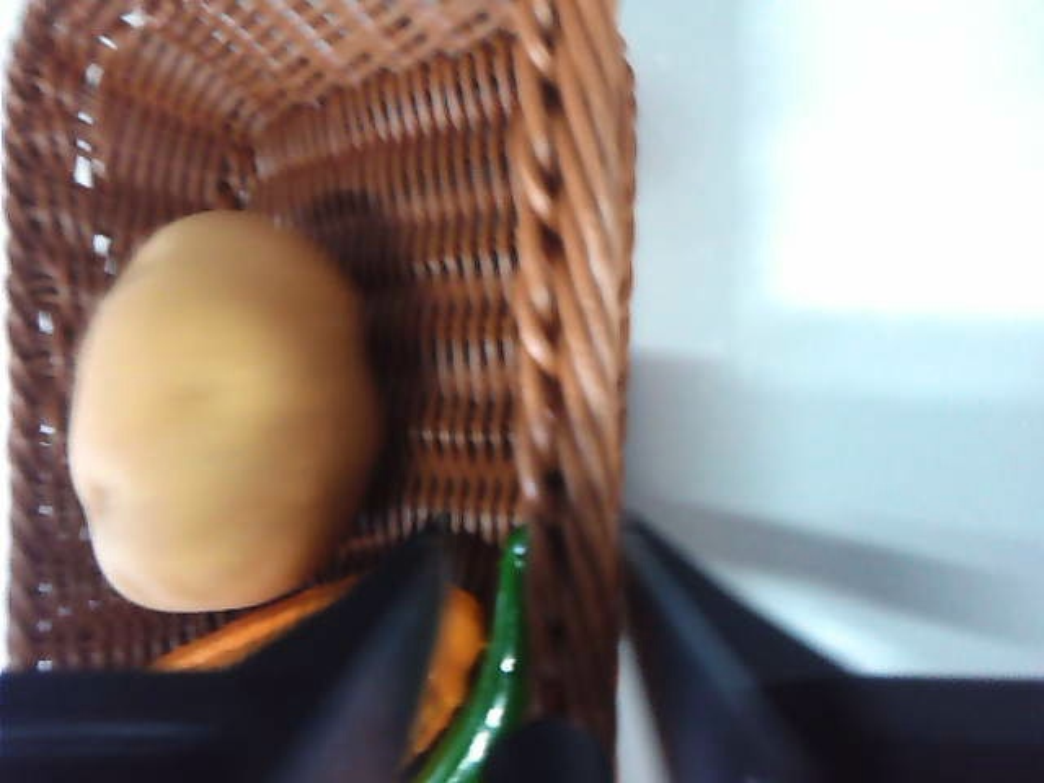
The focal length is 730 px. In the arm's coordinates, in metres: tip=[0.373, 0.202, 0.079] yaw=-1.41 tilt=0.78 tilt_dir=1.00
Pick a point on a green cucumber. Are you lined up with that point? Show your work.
Green cucumber: pixel (491, 687)
Going straight down, the gripper lands at: (540, 566)
Gap right in the picture ≈ 0.009 m (as if seen from straight overhead; perspective puts the point's pixel left of the landing spot)
Gap up in the picture ≈ -0.014 m
Picture right, in the arm's axes = (cos(yaw), sin(yaw)) = (cos(-1.41), sin(-1.41)) = (0.160, -0.987)
Picture up, in the arm's axes = (-sin(yaw), cos(yaw)) = (0.987, 0.160)
Move = gap right × picture right + gap up × picture up = 0.009 × (0.160, -0.987) + (-0.014) × (0.987, 0.160) = (-0.012, -0.011) m
Goal = tip + move = (0.373, 0.202) + (-0.012, -0.011) = (0.361, 0.191) m
Length of the move = √((-0.012)² + (-0.011)²) = 0.016 m
Lined up (within 0.02 m)? 0.016 < 0.02, so yes
